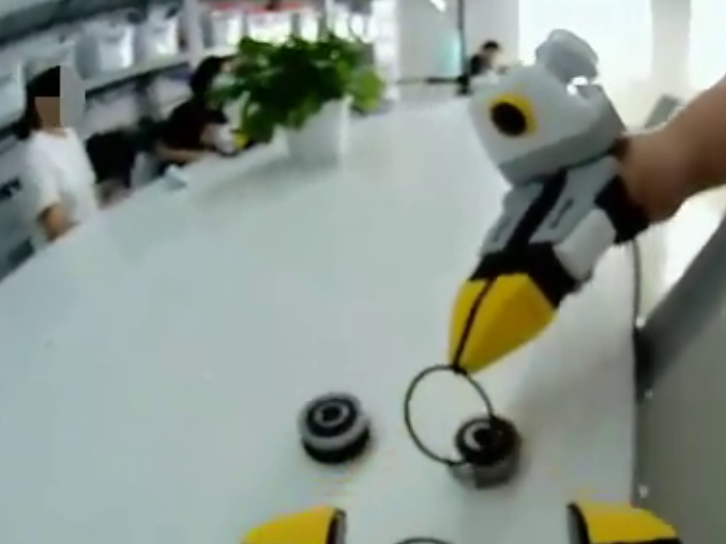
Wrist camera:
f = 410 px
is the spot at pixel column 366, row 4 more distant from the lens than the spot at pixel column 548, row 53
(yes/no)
yes

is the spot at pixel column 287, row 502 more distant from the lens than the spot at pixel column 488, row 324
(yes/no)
yes

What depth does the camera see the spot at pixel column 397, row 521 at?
around 180 mm

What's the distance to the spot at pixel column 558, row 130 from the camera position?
around 188 mm

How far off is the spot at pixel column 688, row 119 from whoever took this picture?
around 198 mm

